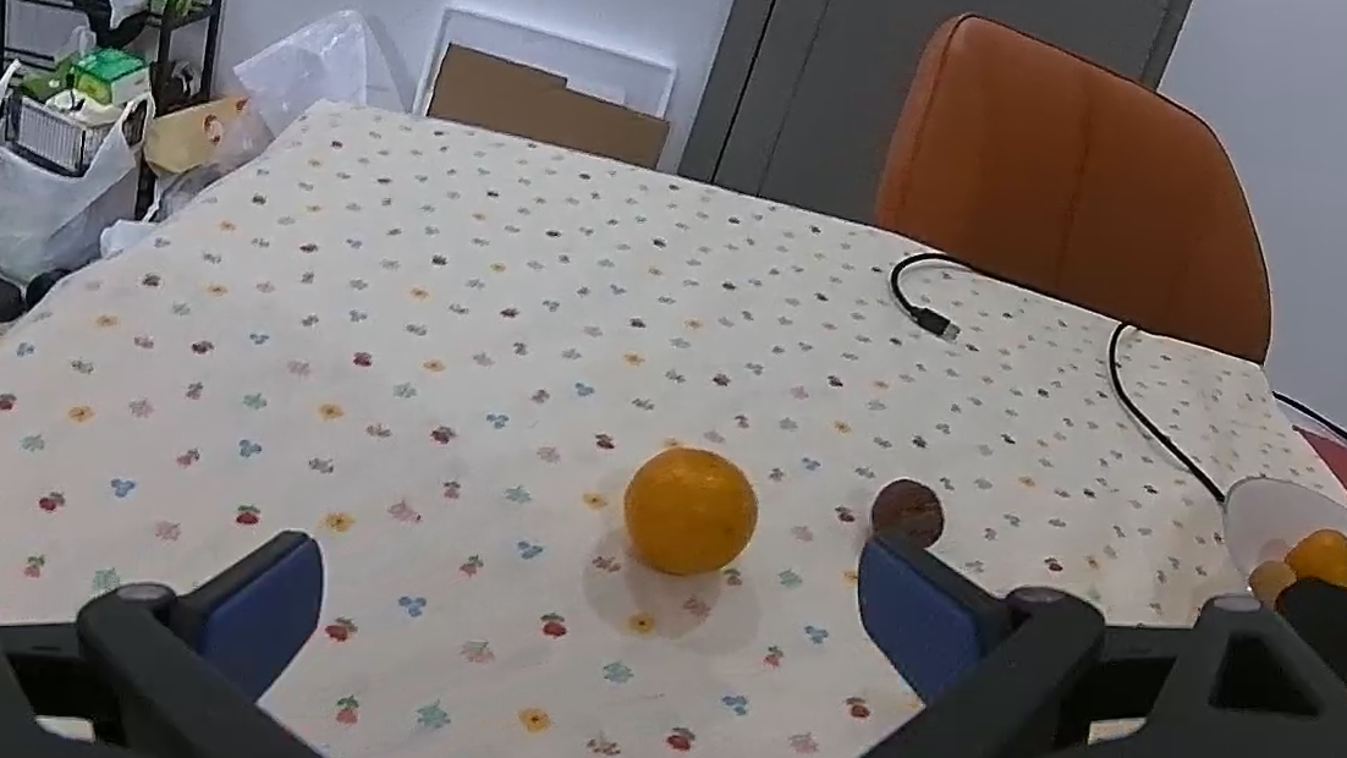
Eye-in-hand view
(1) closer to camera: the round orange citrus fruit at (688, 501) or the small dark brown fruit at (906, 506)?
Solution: round orange citrus fruit
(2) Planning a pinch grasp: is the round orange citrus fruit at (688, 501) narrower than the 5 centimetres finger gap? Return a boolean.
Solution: true
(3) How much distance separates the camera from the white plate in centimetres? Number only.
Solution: 33.1
